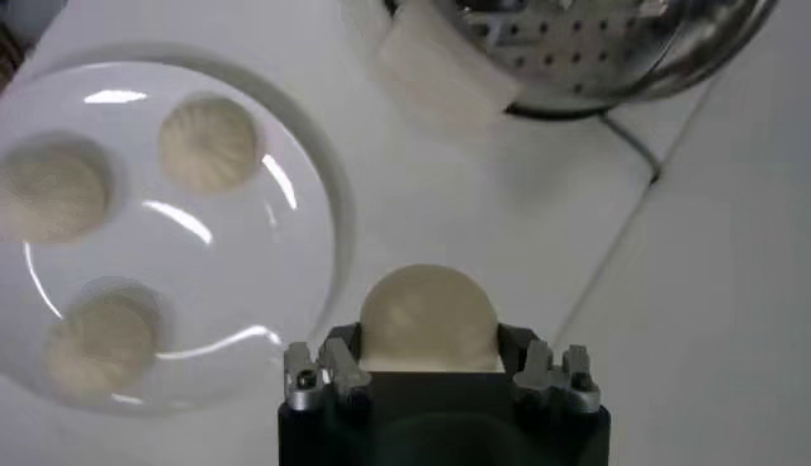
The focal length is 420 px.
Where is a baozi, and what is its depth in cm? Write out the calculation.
Location: (428, 317)
Endpoints: (360, 318), (497, 318)
Size in pixels = 497 - 360 = 137 px
Real size ~ 7.7 cm
Depth = focal length * real size / size in pixels = 420 * 7.7 / 137 = 23.6 cm
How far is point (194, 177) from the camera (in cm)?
35.7
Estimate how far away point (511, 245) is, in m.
0.486
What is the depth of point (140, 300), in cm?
39.1
